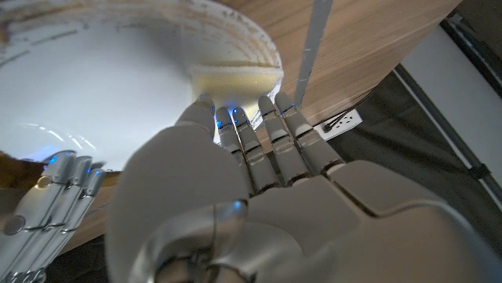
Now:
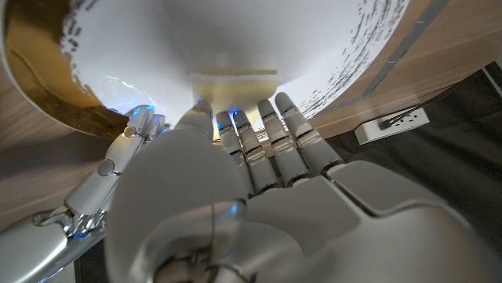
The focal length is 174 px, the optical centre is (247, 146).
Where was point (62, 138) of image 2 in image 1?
out of view
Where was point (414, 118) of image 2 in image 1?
[350, 119]
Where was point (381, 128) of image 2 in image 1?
[325, 131]
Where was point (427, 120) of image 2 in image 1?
[360, 120]
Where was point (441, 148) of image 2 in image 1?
[376, 142]
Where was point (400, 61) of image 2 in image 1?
[311, 78]
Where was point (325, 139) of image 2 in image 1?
hidden
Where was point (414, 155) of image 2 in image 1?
[356, 151]
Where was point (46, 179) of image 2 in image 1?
out of view
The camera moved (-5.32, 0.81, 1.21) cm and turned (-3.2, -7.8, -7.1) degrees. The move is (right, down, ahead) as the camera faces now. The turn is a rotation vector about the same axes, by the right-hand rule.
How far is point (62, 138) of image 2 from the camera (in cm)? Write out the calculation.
Match in image 1: out of view, so can't triangulate
Depth: about 16.6 cm
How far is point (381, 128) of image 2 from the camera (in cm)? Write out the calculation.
Match in image 1: (325, 131)
Lens distortion: small
Corrected for the turn = (325, 131) rotated by (3.2, 7.8, 7.1) degrees = (358, 132)
Parallax in x = 358 - 381 = -23 px
Pixels from centre = 358 - 247 = 111 px
Depth = (focal length * move right - pixels from centre * move ahead) / parallax = (174 * (-5.32) - 111 * 1.21) / (-23) = (-925.68 - 134.31) / (-23) = -1059.99 / (-23) = 46.1 cm
